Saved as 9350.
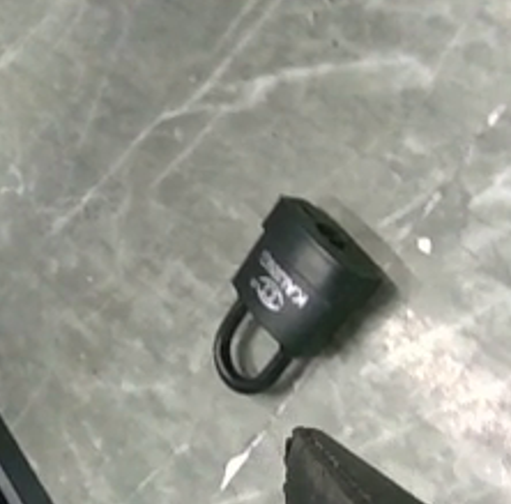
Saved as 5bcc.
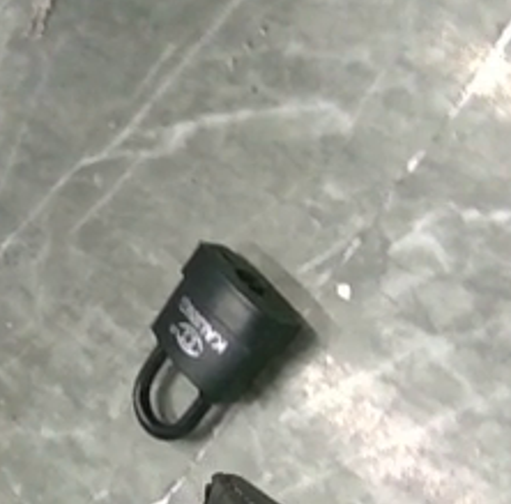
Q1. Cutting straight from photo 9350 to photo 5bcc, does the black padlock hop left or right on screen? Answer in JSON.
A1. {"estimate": "left"}

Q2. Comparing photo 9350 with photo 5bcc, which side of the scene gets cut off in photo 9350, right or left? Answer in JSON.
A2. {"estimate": "right"}

